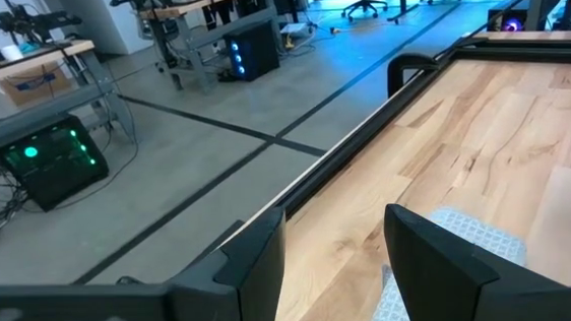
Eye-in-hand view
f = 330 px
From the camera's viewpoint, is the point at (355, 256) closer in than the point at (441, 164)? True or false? true
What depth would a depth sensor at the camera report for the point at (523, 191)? 348 millimeters
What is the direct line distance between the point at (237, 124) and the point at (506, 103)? 2294 millimeters
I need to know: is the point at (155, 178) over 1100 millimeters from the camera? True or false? true
